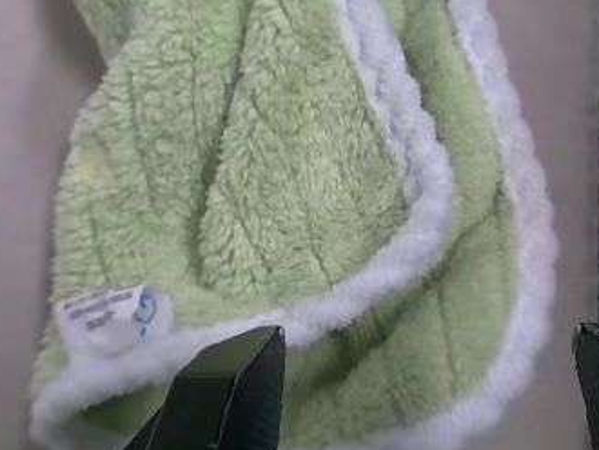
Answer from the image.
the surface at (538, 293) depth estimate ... 14.9 cm
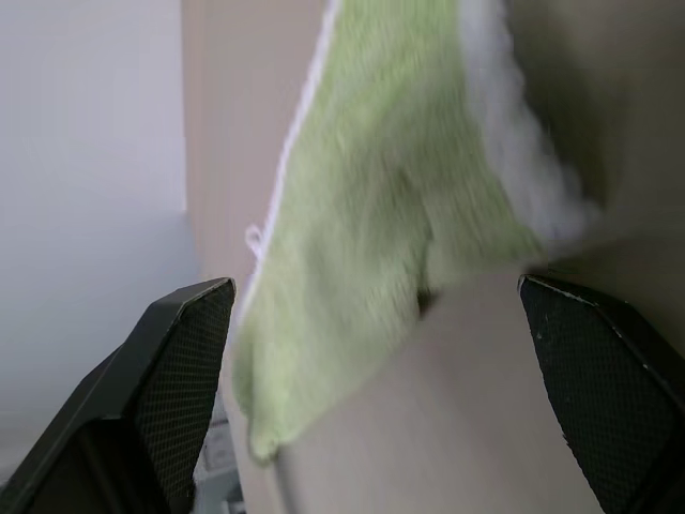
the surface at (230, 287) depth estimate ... 10.0 cm
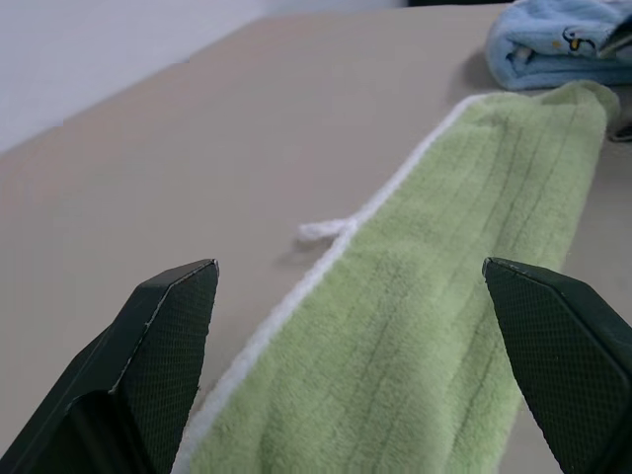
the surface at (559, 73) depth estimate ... 29.3 cm
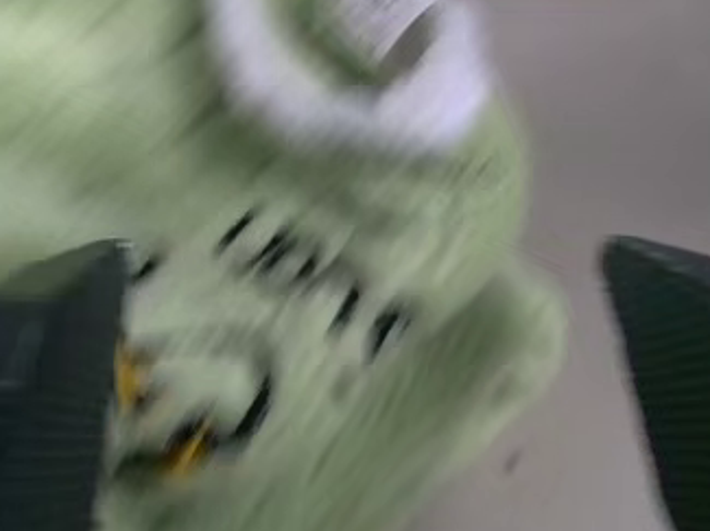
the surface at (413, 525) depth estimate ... 12.5 cm
